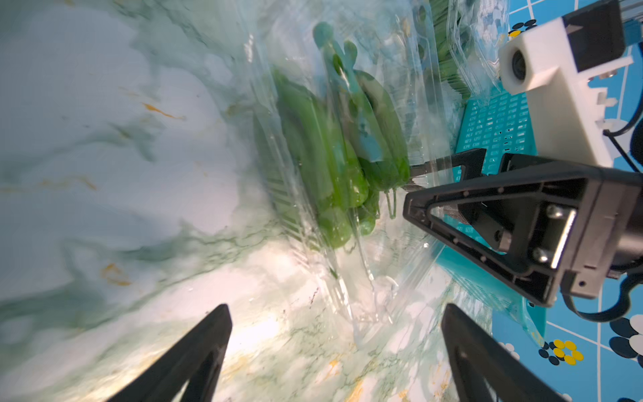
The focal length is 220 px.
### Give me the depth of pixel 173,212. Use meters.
0.113 meters

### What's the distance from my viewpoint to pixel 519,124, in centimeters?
29.0 centimeters

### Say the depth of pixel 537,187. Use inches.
4.2 inches

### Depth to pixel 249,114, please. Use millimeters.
138 millimeters

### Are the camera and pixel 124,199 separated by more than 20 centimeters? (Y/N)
N

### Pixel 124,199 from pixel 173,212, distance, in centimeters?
2.0 centimeters

